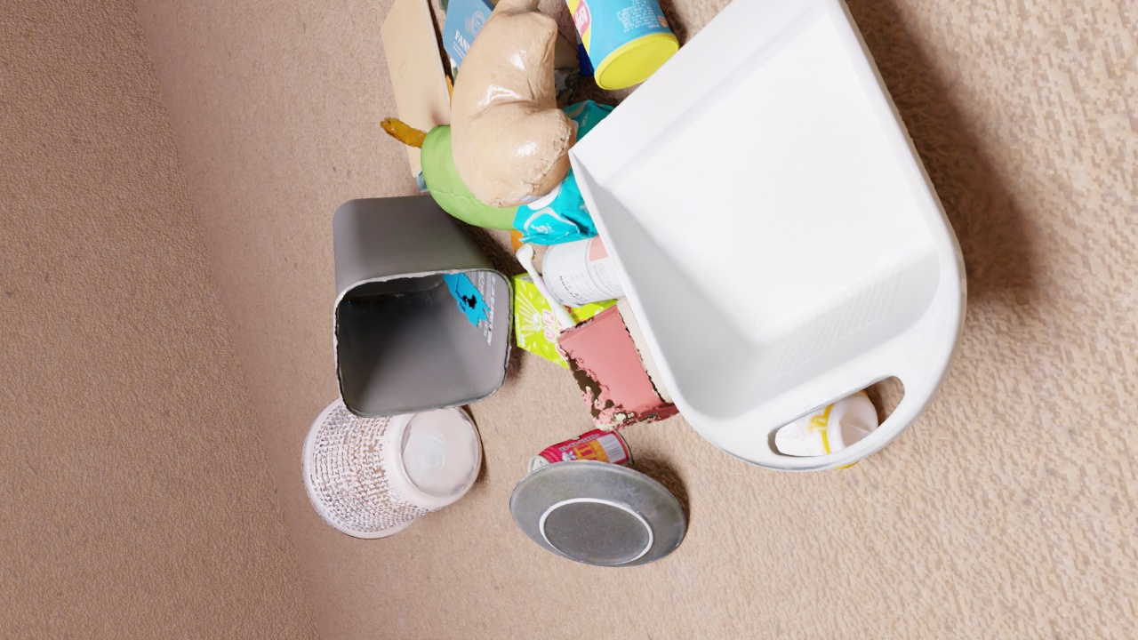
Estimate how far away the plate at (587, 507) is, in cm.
81.0
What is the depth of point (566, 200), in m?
0.714
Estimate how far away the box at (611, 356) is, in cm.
65.6
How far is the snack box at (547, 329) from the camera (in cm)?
87.2
